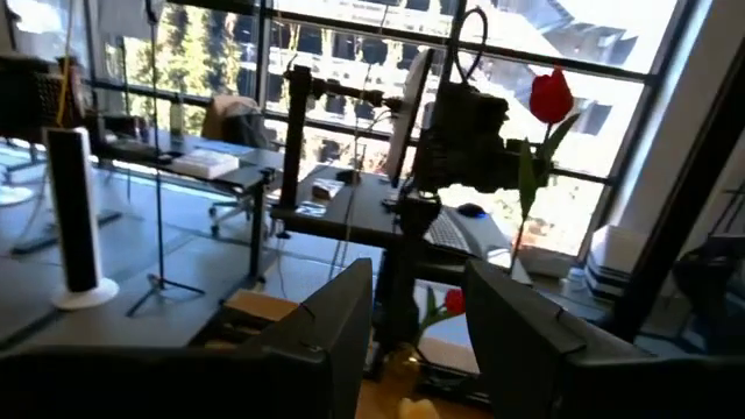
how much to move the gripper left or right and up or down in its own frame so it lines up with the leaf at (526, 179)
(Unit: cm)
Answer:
right: 15.3 cm / down: 5.0 cm
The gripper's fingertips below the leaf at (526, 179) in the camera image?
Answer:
yes
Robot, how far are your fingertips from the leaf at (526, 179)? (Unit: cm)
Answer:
34.1 cm
